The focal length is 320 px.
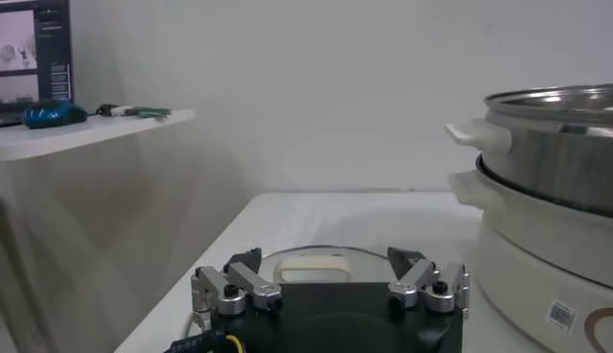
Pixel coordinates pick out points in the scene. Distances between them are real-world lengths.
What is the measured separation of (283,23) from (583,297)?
0.64 meters

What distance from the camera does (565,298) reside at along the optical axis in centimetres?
25.0

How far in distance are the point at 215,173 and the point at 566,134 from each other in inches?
27.25

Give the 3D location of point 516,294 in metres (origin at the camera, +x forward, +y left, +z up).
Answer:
(0.291, -0.195, -0.104)

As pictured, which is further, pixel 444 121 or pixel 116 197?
pixel 116 197

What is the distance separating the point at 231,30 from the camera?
67.4 centimetres

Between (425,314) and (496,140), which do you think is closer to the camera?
(425,314)

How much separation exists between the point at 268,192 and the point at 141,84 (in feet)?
1.31

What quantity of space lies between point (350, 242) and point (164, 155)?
541mm

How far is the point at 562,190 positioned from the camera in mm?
237

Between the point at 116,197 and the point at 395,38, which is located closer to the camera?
the point at 395,38

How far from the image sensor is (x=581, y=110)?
220 millimetres

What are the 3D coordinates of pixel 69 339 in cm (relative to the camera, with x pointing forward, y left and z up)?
(108.4, 82.2, -54.4)

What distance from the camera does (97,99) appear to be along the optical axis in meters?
0.78

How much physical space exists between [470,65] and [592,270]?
48.6 cm

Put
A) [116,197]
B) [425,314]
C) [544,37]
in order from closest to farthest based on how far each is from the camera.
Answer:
[425,314] → [544,37] → [116,197]

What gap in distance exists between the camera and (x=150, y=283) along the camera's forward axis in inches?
36.76

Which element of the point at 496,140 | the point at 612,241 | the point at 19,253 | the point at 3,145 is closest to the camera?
the point at 612,241

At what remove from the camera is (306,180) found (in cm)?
74.4

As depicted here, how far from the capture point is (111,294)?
3.215 feet

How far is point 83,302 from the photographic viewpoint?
3.330 ft

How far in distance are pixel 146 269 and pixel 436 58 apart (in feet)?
3.05

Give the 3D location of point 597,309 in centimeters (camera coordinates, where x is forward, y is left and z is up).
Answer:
(23.3, -21.6, -9.4)
